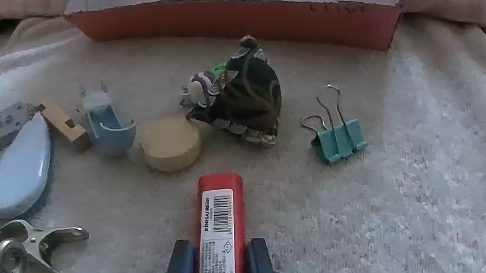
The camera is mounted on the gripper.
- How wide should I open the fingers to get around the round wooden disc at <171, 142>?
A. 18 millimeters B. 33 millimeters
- B. 33 millimeters
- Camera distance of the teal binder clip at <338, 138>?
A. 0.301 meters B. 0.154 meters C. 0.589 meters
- B. 0.154 meters
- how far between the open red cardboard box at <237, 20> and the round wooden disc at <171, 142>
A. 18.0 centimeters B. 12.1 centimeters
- B. 12.1 centimeters
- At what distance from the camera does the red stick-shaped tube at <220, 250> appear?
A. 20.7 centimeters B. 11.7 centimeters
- B. 11.7 centimeters
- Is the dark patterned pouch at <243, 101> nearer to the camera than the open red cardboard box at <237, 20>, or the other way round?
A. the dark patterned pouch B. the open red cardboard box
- A. the dark patterned pouch
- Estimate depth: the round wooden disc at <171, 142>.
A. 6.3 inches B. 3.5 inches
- A. 6.3 inches
